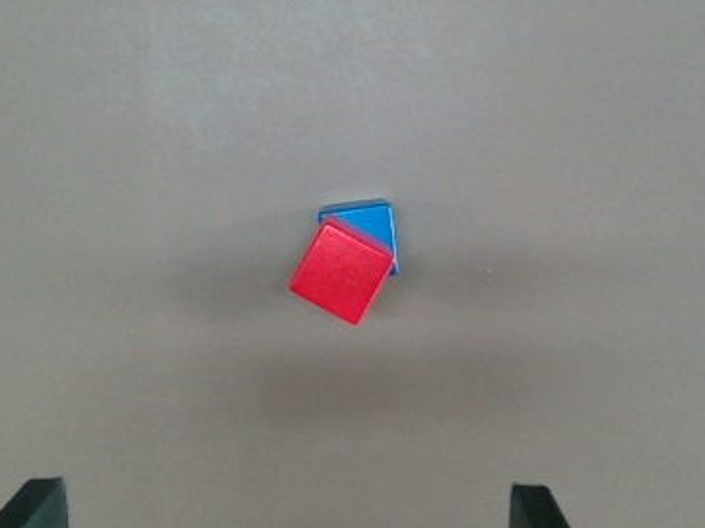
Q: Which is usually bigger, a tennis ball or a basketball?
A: A basketball
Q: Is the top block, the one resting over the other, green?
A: No, the top block is red.
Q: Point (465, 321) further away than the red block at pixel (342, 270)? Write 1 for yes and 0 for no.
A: 1
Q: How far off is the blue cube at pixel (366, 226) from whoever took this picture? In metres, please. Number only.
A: 0.505
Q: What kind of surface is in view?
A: A plain grey surface
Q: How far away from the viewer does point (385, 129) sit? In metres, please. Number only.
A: 0.543
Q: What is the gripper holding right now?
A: The gripper doesn't appear to be holding anything.
